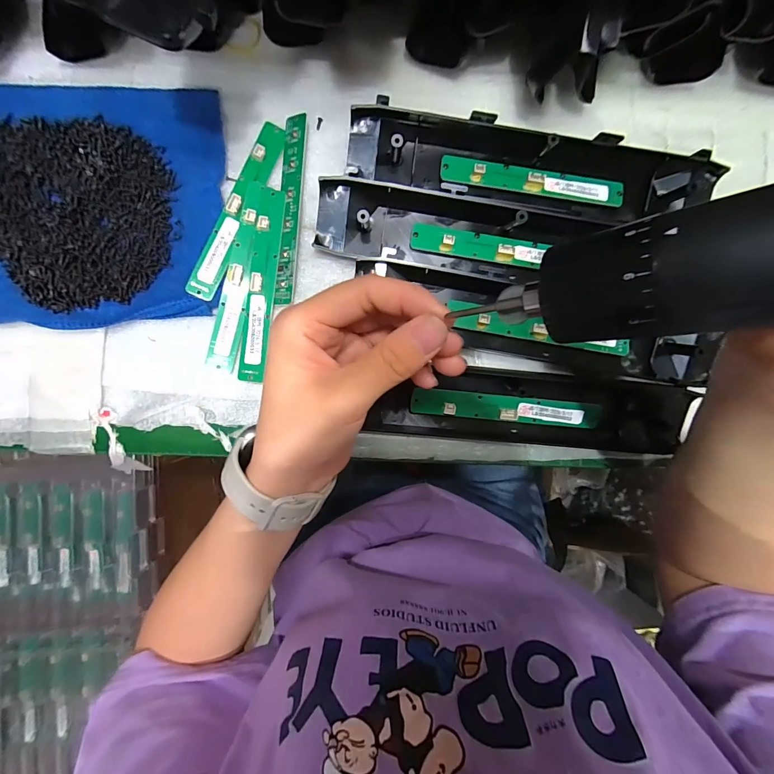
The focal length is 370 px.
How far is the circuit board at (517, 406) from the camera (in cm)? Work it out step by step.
Opposite edges: (411, 400), (600, 417)
Physical size ≈ 13.7 cm
Size in the image = √((600 - 411)² + (417 - 400)²) = 190 px
Depth = focal length · physical size / size in the image = 370 · 13.7 / 190 = 26.7 cm
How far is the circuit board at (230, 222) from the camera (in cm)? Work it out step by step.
Opposite edges: (278, 127), (196, 298)
Physical size ≈ 13.6 cm
Size in the image = √((278 - 196)² + (298 - 127)²) = 190 px
Depth = focal length · physical size / size in the image = 370 · 13.6 / 190 = 26.5 cm
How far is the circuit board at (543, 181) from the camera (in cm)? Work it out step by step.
Opposite edges: (440, 167), (624, 194)
Physical size ≈ 13.7 cm
Size in the image = √((624 - 440)² + (194 - 167)²) = 186 px
Depth = focal length · physical size / size in the image = 370 · 13.7 / 186 = 27.3 cm
